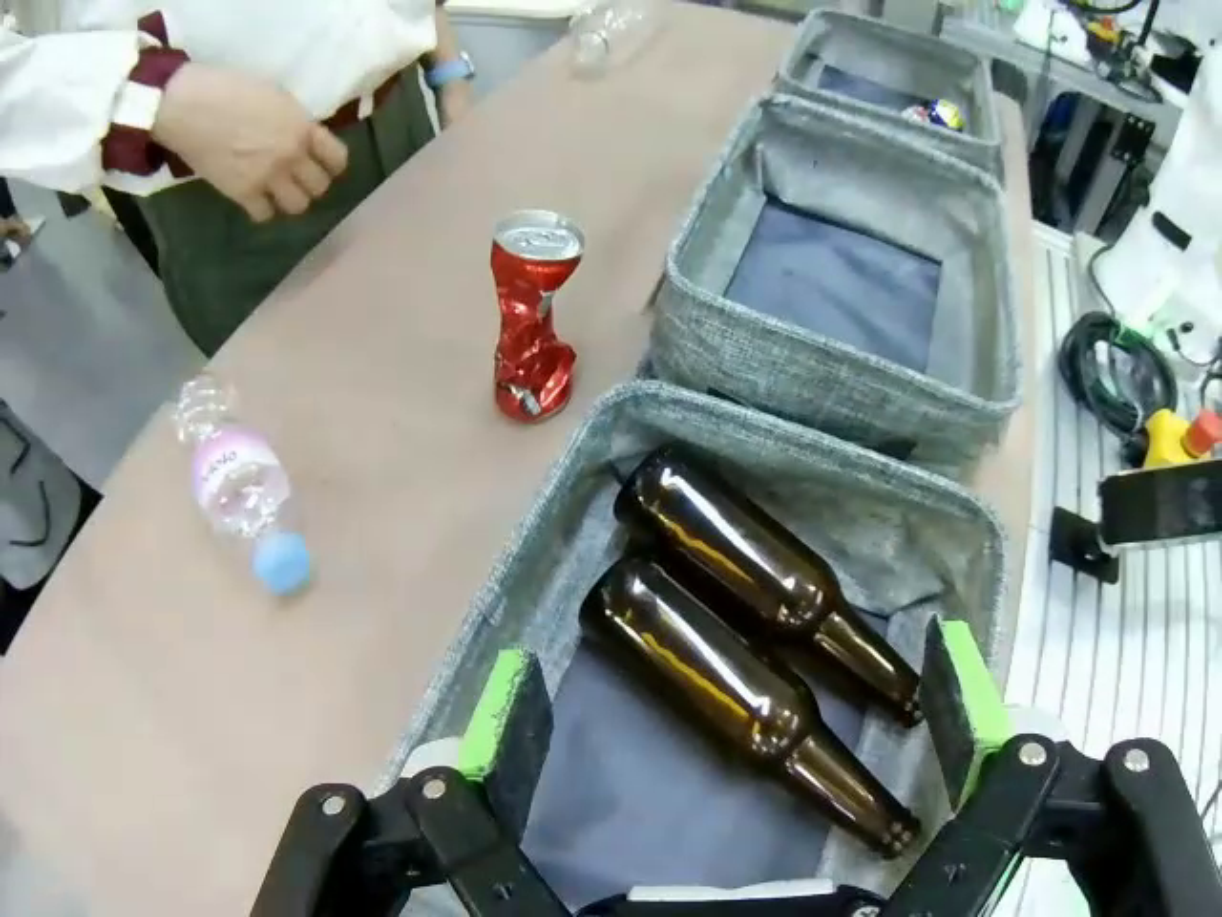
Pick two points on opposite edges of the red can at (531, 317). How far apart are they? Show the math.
Real span ≈ 13.1 cm
Edge pixels: (524, 423), (539, 211)
Apparent span = √((539 - 524)² + (423 - 211)²) = 213 px
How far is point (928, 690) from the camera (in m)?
0.130
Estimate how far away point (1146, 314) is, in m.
0.643
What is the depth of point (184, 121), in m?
0.365
